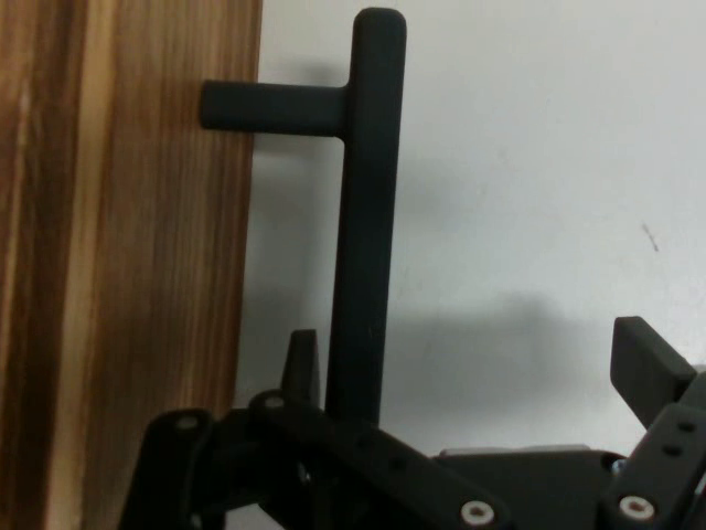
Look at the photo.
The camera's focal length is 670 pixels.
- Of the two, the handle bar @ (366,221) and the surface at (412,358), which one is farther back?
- The surface at (412,358)
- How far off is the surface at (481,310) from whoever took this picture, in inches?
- 9.2 inches
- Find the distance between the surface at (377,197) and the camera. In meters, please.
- 0.176 meters
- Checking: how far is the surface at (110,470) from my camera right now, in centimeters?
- 14.5 centimeters
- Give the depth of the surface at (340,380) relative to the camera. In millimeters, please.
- 177 millimeters
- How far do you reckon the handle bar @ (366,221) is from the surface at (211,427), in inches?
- 2.8 inches
